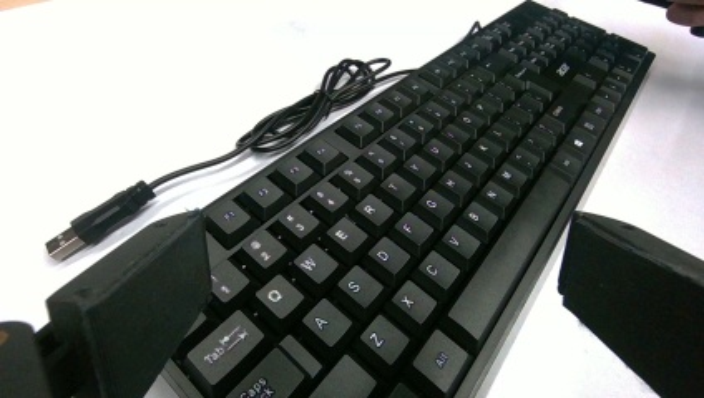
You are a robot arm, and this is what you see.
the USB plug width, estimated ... 1.2 cm
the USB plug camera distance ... 15.7 cm
